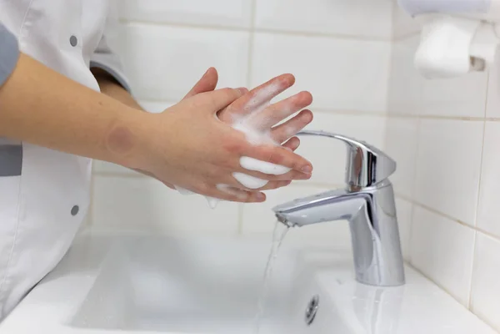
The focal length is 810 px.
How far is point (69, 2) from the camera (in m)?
0.768
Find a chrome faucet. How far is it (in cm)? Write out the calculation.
Pixel: (359, 211)
Edge pixels: (322, 131), (389, 285)
Apparent size = √((389 - 322)² + (285 - 131)²) = 168 px
True size ≈ 16.0 cm
Depth = focal length × true size / apparent size = 810 × 16.0 / 168 = 77.1 cm
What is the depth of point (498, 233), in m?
0.700
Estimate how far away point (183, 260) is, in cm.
91.9
